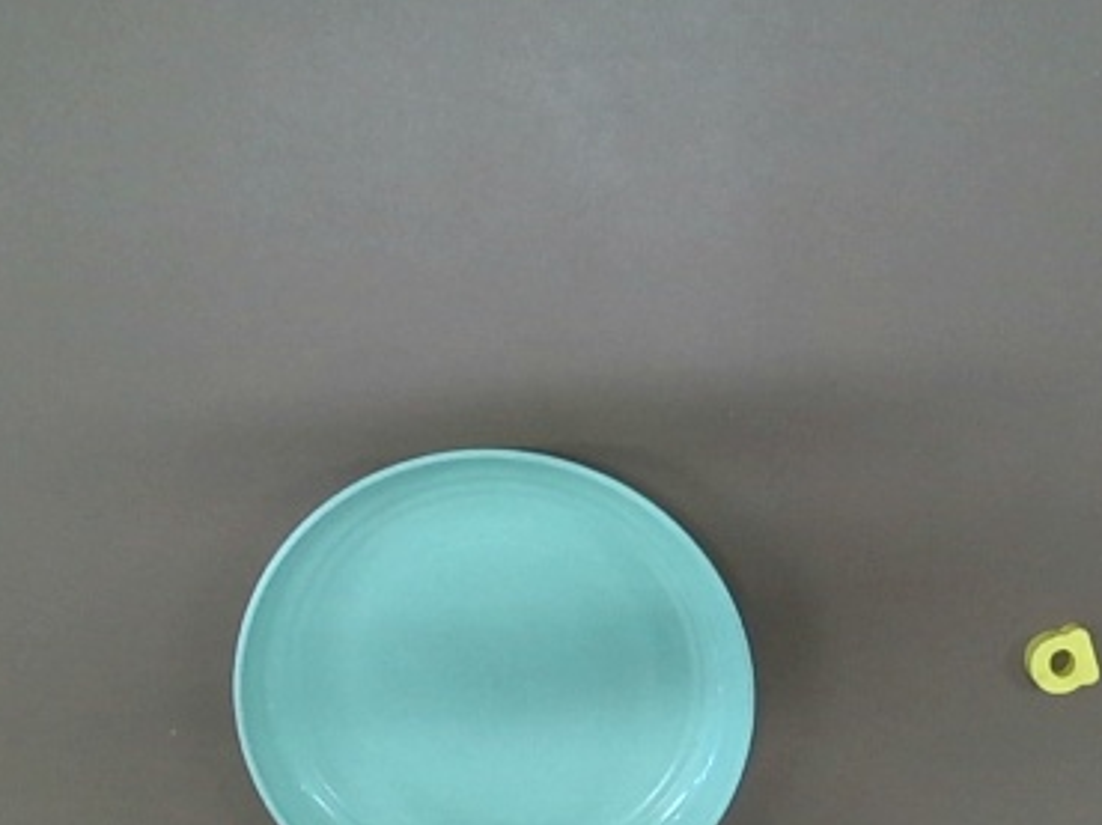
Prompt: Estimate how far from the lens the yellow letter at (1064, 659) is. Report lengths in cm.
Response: 45.4 centimeters.

